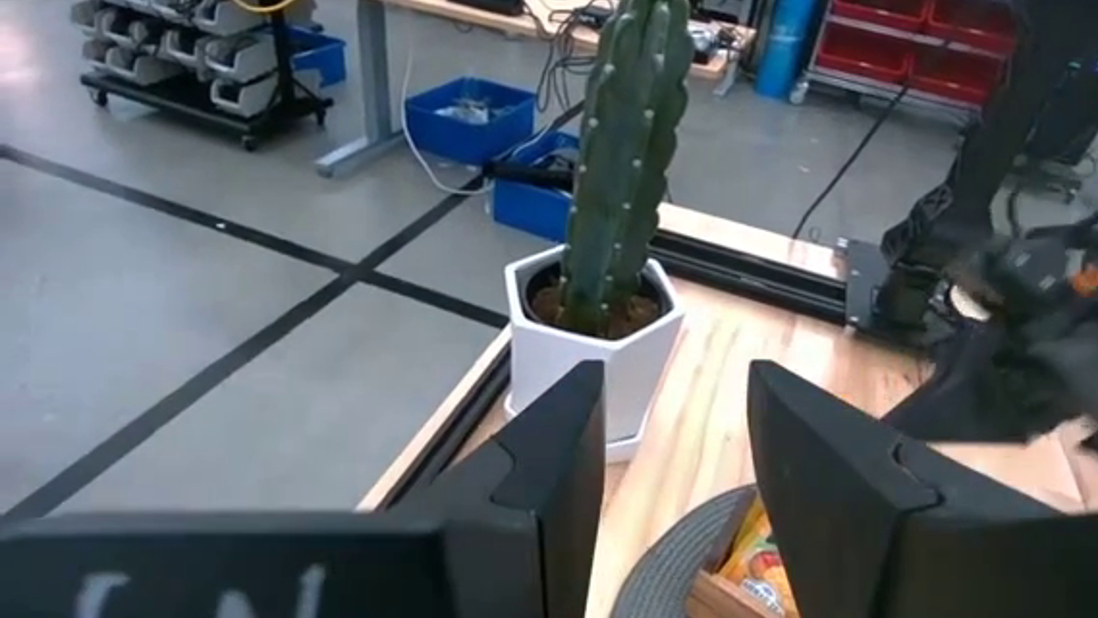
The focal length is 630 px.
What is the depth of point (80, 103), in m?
2.802
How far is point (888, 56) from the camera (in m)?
4.124
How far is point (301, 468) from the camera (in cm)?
143.6
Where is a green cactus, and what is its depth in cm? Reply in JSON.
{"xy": [637, 82], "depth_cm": 36.6}
